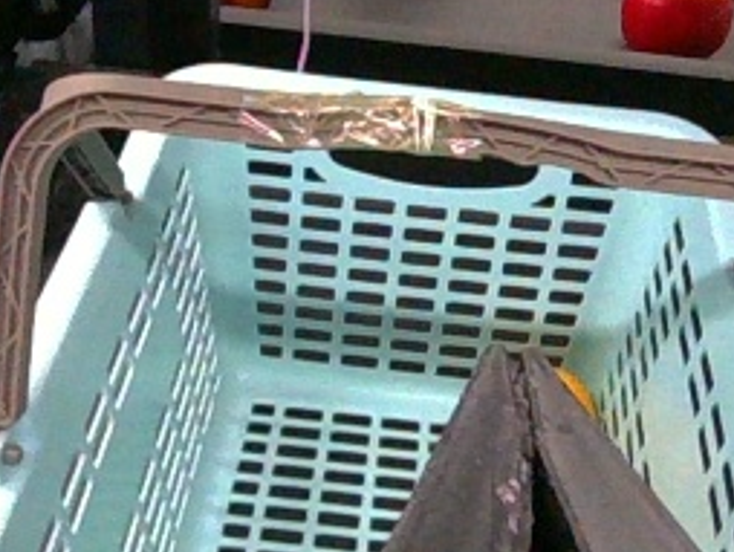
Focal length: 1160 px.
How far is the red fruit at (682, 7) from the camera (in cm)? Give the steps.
Actual span ~ 9.5 cm
Edges: (622, 7), (732, 7)
Span in pixels = 732 - 622 = 110 px
Distance = focal length * actual span / span in pixels = 1160 * 9.5 / 110 = 100.2 cm
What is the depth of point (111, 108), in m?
0.370
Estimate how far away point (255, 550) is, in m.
0.590
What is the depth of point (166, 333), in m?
0.554
